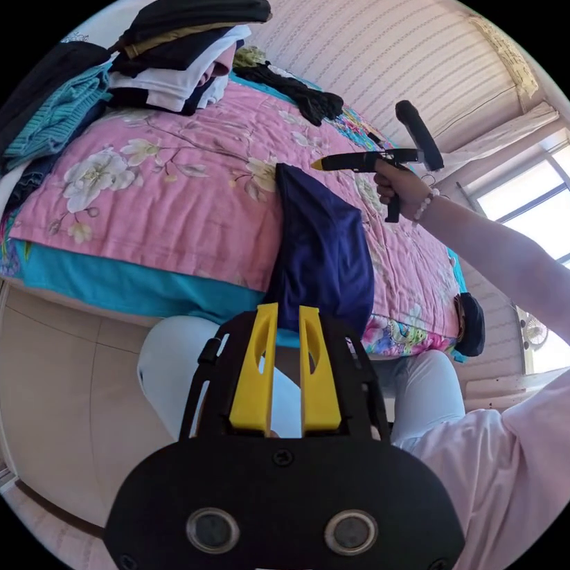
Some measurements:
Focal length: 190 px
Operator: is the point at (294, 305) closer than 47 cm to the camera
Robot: Yes.
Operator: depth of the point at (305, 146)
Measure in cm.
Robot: The distance from the camera to the point at (305, 146) is 51.0 cm.
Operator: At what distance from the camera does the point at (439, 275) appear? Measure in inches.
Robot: In camera coordinates, the point at (439, 275) has a depth of 27.1 in.
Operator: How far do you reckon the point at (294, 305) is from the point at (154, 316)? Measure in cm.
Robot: Measured in 3D, the distance from the point at (294, 305) to the point at (154, 316) is 21.5 cm.
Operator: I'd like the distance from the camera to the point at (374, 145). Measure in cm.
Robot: The depth of the point at (374, 145) is 102.7 cm.
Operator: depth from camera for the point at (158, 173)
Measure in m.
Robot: In camera coordinates, the point at (158, 173) has a depth of 0.244 m.
